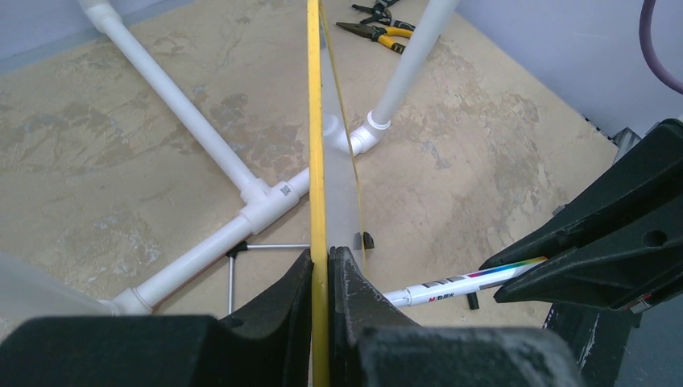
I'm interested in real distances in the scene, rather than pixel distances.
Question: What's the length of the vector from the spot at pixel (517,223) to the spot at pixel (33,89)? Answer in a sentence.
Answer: Going straight from the spot at pixel (517,223) to the spot at pixel (33,89) covers 664 mm.

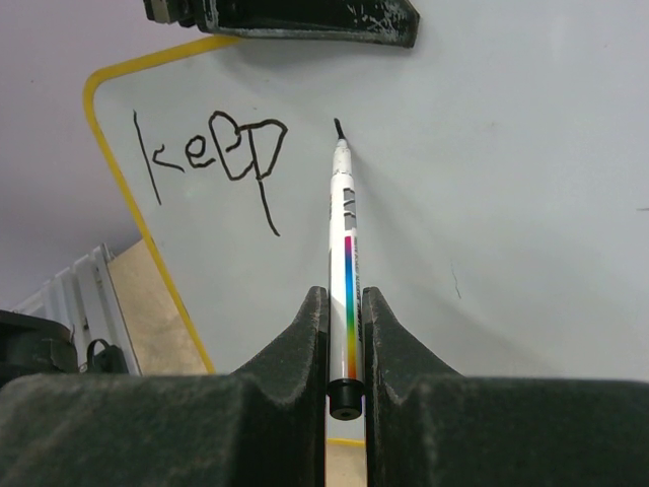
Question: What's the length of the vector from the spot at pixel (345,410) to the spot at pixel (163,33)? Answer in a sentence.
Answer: Going straight from the spot at pixel (345,410) to the spot at pixel (163,33) covers 556 mm.

